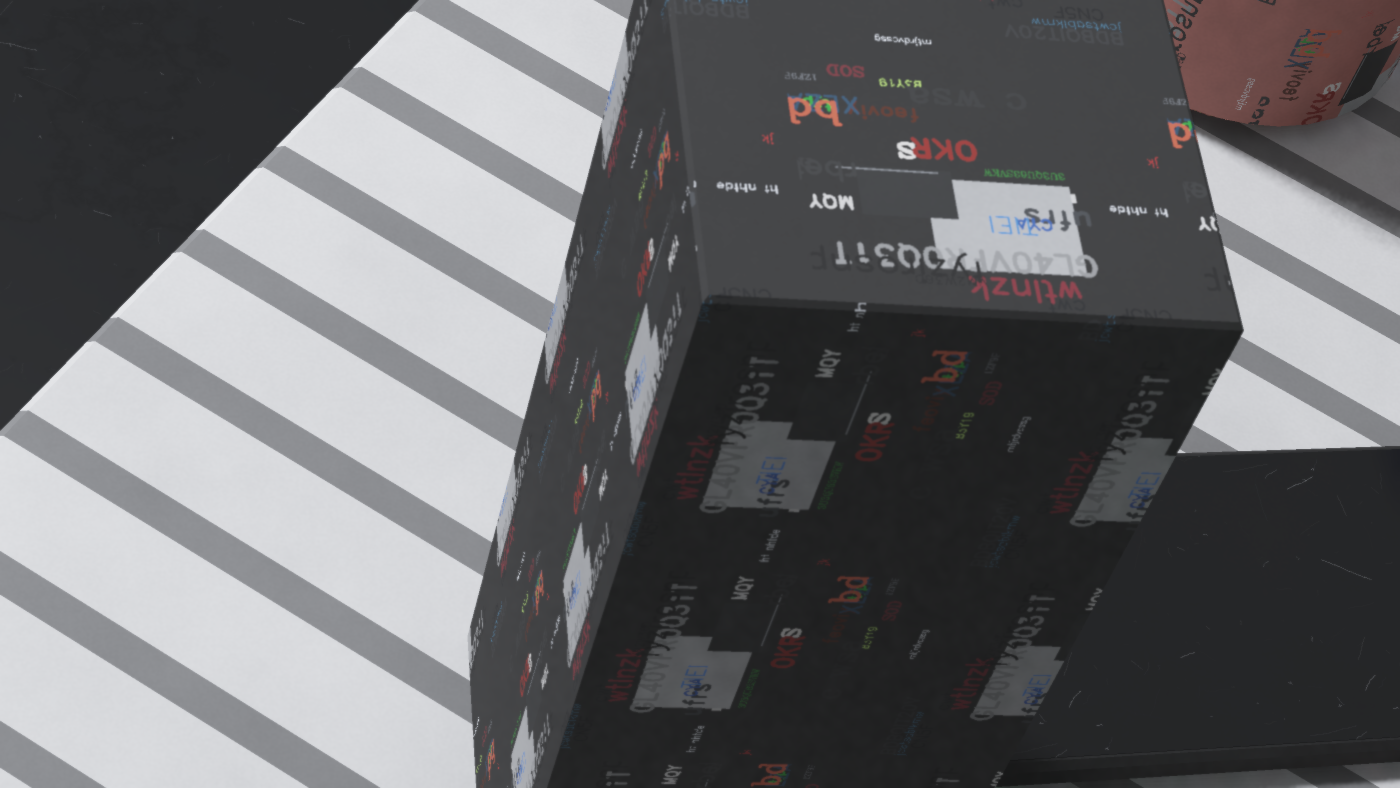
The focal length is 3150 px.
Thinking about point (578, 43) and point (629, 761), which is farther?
point (578, 43)

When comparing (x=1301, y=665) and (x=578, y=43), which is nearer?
(x=1301, y=665)

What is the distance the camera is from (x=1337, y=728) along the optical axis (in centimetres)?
62.3

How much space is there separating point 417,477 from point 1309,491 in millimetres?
186

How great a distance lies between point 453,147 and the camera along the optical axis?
67.9cm

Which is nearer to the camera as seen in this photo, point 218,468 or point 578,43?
point 218,468

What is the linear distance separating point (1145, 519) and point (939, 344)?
233 mm

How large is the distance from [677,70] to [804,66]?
1.8 cm

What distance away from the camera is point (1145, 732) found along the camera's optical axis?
61.3 cm

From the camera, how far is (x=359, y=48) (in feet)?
6.466

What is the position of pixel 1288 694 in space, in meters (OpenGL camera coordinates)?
(0.117, -0.060, -0.625)

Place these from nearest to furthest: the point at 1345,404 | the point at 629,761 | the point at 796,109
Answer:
the point at 796,109 → the point at 629,761 → the point at 1345,404

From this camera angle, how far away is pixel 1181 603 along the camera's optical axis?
0.634m

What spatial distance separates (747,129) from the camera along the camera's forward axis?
429 millimetres

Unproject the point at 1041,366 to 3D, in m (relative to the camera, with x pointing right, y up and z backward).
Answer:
(0.046, 0.004, -0.428)

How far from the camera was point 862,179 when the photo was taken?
42.7cm

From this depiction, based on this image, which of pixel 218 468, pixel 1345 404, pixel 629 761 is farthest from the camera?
pixel 1345 404

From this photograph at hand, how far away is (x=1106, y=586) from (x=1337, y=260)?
0.122 meters

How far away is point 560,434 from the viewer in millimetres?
512

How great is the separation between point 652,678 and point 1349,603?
211 millimetres

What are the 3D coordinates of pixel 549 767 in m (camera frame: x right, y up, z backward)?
(-0.024, -0.060, -0.508)

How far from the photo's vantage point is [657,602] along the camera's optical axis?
18.40 inches
